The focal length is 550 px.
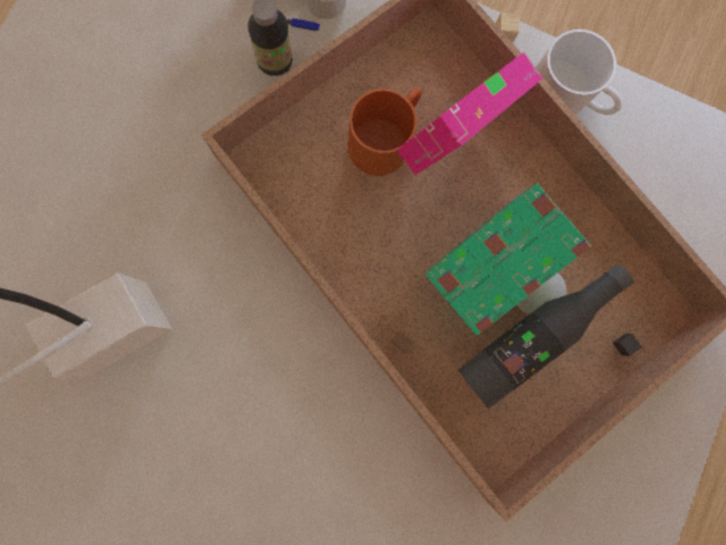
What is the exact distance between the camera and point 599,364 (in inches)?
29.41

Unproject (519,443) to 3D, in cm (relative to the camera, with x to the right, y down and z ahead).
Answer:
(20.6, 22.7, 72.6)

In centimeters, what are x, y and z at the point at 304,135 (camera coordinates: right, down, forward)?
(-8.3, -19.4, 77.2)

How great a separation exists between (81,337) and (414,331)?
1.350ft

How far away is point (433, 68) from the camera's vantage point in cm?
79.6

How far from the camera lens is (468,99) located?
0.61 m

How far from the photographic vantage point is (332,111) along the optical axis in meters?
0.78

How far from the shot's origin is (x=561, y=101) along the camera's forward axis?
721 mm

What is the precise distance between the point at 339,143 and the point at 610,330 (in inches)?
17.92

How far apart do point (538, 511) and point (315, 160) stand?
0.56m

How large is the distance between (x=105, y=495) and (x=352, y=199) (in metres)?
0.51

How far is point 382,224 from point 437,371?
213mm

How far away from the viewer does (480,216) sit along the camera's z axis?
2.520ft

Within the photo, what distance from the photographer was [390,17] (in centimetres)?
75.5

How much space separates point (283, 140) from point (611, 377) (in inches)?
21.89

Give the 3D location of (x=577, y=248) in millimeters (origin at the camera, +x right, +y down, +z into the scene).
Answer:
(244, -28, 627)

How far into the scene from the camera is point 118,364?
2.351ft

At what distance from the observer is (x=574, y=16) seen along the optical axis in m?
1.61
